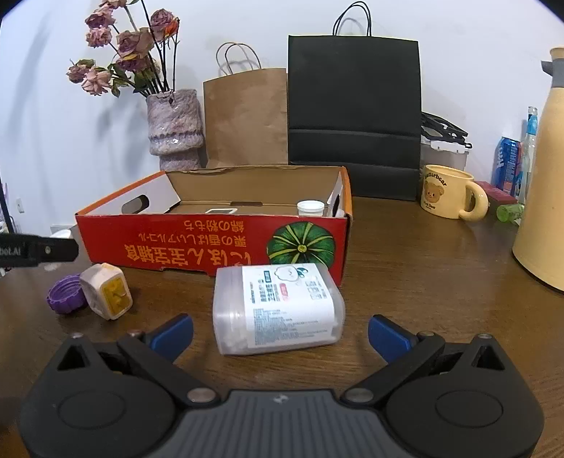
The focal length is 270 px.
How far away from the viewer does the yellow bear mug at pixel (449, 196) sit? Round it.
That's 39 cm.
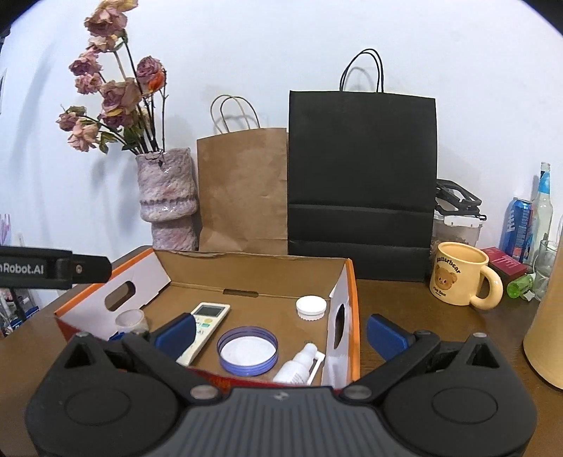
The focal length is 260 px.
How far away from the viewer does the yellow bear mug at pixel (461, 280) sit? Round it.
That's 33 cm.
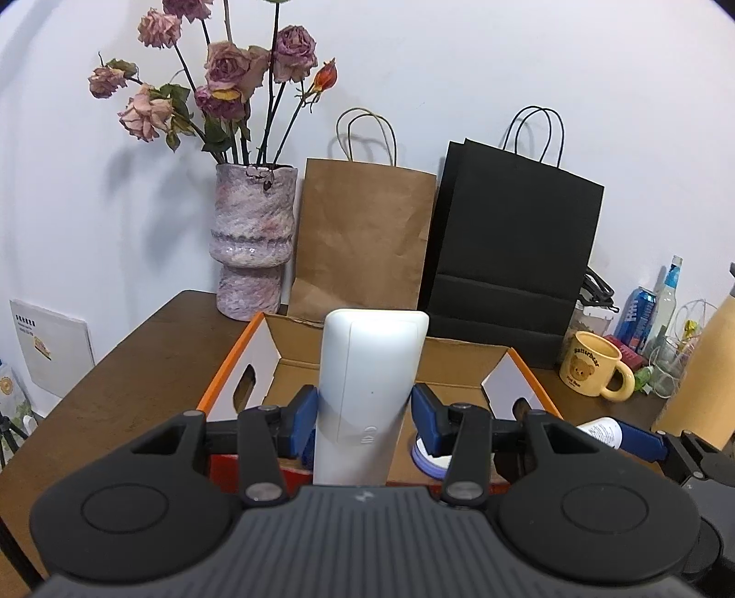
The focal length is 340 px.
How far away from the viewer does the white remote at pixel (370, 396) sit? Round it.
That's 13 cm.
